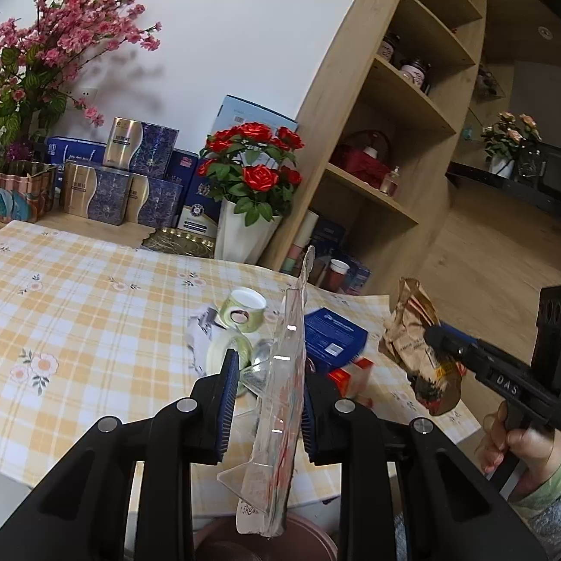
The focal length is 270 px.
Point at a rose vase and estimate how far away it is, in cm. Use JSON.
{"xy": [239, 237], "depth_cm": 69.4}
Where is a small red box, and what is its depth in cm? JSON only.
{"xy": [348, 376], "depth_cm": 36.4}
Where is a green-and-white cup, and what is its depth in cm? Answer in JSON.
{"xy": [246, 309], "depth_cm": 45.6}
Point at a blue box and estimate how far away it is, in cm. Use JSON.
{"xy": [333, 337], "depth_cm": 45.5}
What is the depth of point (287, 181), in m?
0.672
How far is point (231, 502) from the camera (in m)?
0.201
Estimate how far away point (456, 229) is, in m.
0.731
